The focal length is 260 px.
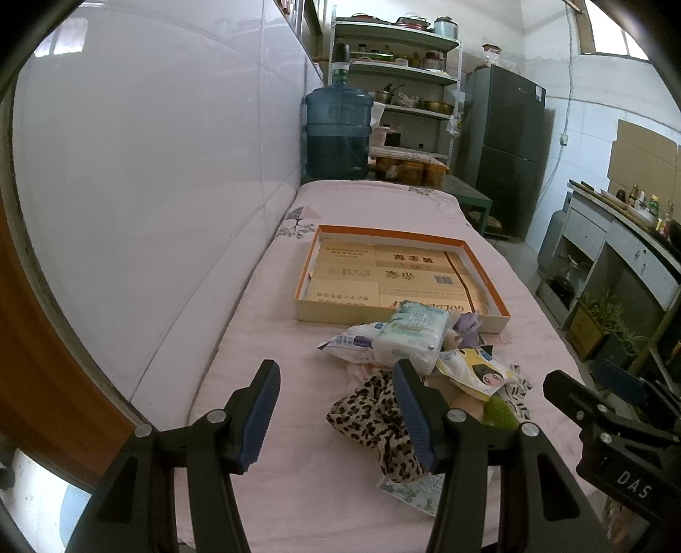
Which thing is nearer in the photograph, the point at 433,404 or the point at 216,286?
the point at 433,404

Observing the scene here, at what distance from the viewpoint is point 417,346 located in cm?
19.6

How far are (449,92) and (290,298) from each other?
91.52 inches

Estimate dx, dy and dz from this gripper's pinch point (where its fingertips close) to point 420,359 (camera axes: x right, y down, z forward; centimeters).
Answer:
(6.5, 1.4, 6.1)

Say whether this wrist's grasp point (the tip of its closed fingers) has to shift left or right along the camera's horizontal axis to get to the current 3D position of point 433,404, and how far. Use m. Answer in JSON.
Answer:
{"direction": "right", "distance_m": 0.033}

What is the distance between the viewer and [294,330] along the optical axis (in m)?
0.321

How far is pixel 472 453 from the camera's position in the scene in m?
0.055

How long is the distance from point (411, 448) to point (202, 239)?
0.293 metres

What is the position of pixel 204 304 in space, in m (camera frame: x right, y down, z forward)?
(-0.157, 0.009, 0.281)

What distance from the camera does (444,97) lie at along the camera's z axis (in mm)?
1634

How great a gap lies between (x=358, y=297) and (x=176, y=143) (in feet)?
0.987

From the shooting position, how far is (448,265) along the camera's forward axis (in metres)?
0.455

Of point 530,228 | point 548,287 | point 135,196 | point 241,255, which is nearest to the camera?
point 135,196

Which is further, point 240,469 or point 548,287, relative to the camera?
point 548,287

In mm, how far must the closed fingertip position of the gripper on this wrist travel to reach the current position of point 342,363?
156

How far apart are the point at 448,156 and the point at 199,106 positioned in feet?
6.751

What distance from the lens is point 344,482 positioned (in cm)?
17.9

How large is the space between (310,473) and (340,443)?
40 mm

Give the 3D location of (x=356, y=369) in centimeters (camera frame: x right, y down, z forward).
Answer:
(1.9, 7.2, 25.1)

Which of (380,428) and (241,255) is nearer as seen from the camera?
(380,428)

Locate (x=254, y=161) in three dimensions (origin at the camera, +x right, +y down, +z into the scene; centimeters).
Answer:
(-14.9, -24.5, 40.9)

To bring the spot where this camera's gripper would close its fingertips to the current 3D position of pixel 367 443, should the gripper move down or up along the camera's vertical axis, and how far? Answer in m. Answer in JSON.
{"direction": "down", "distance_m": 0.074}

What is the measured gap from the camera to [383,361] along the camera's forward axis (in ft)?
0.701

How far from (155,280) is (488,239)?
2.259 m

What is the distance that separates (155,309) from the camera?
190 mm

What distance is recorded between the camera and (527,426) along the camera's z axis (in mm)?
60

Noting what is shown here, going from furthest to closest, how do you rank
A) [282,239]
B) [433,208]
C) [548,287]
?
[548,287] → [433,208] → [282,239]
